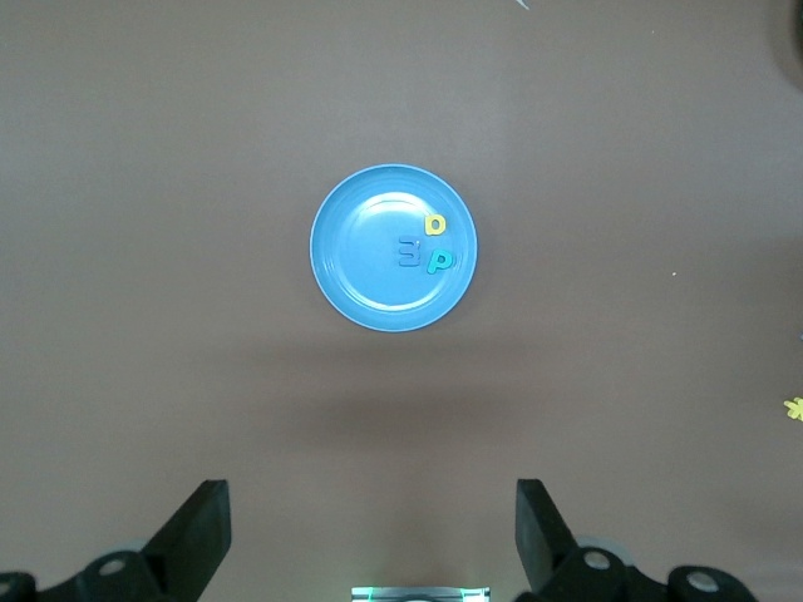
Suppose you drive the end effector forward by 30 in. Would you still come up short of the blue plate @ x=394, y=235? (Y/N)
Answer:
N.
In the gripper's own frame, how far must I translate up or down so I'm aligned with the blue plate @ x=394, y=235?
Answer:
4.4 in up.
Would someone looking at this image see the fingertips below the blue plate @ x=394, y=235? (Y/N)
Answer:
Y.
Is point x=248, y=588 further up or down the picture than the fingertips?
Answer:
Down.
